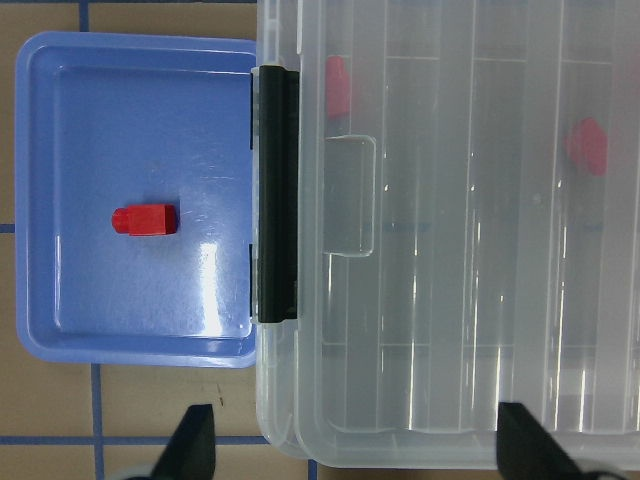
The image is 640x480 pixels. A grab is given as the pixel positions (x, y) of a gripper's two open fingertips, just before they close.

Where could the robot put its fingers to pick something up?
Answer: [[146, 195], [148, 244]]

